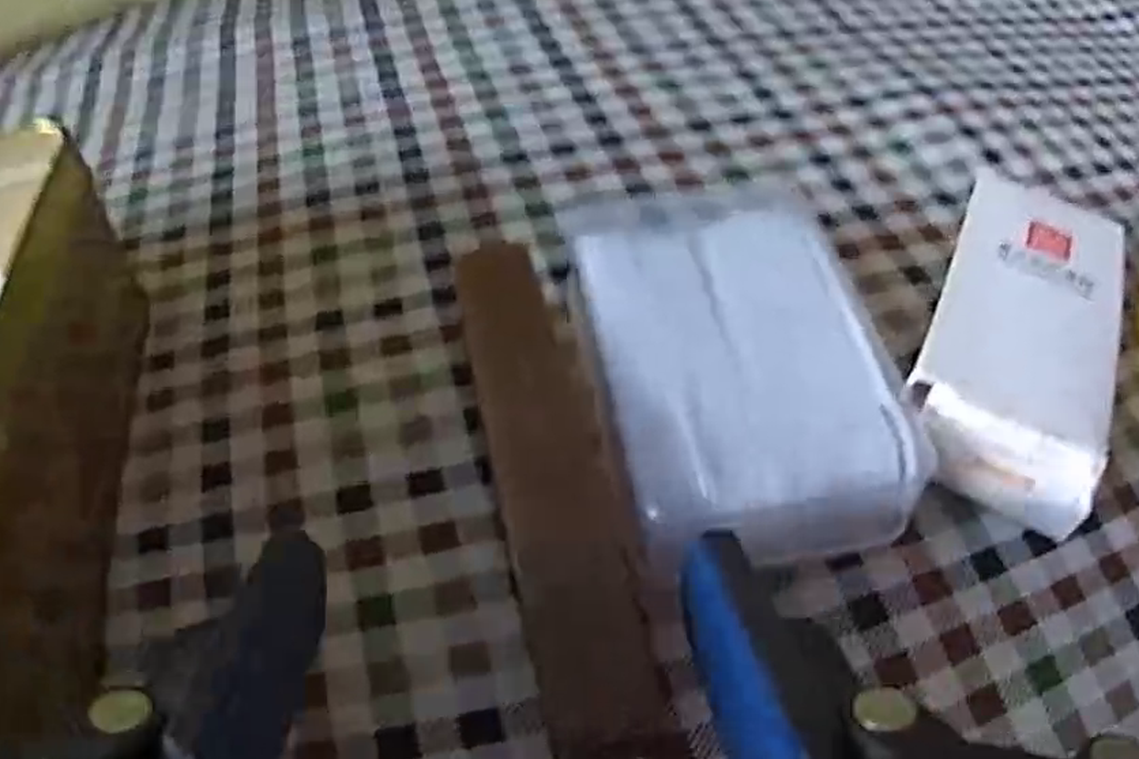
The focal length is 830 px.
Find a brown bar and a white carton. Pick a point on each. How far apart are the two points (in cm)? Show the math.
Brown bar: pixel (564, 511), depth ~ 12.1 cm
White carton: pixel (1011, 382), depth ~ 12.6 cm
Offset in the image plane ~ 8.2 cm
Depth offset = 12.6 - 12.1 = 0.5 cm
Straight-line distance = sqrt(offset in the image plane**2 + depth offset**2) = sqrt(8.2**2 + 0.5**2) = 8.2 cm
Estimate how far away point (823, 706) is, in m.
0.076
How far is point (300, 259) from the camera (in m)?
0.201
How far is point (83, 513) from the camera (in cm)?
13.9
